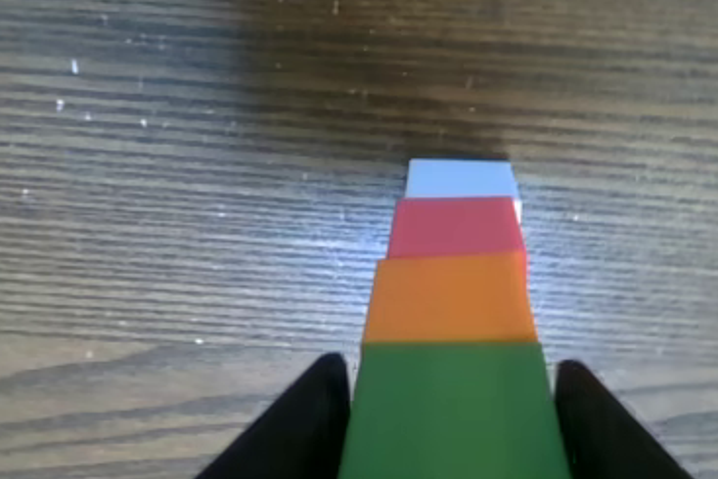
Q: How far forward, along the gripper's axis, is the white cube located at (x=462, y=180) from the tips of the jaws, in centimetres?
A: 6.0
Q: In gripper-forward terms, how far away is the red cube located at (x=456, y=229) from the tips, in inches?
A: 1.3
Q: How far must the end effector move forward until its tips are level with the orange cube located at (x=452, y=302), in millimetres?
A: 7
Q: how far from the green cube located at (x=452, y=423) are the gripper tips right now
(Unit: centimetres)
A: 2.3
